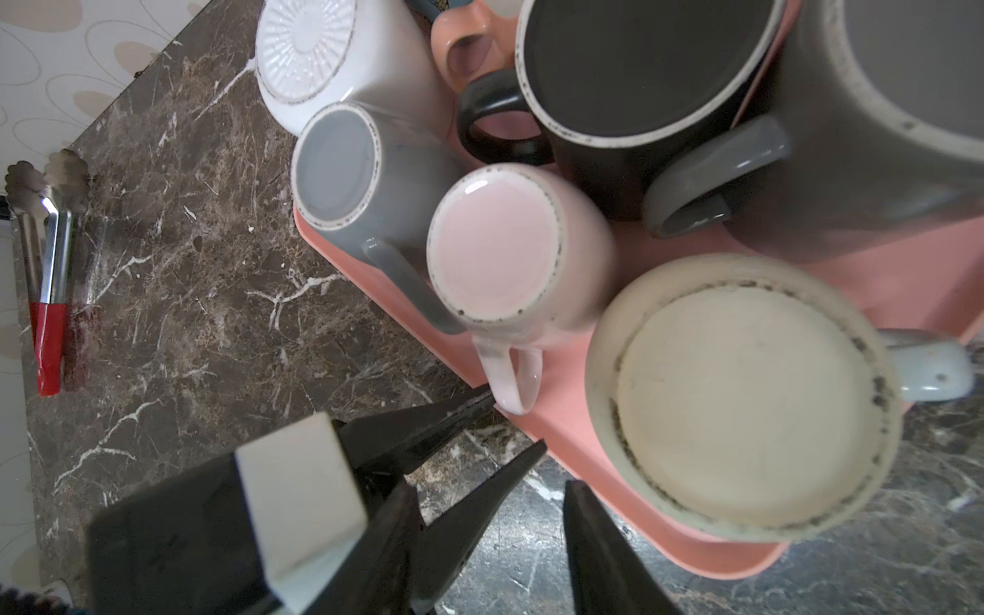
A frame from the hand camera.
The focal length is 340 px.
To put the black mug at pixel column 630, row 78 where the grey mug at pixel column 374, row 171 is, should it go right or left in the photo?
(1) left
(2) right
1
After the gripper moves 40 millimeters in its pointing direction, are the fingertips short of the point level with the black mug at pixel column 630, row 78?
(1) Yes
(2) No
1
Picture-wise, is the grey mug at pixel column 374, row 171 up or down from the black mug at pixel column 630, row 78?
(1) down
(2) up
1
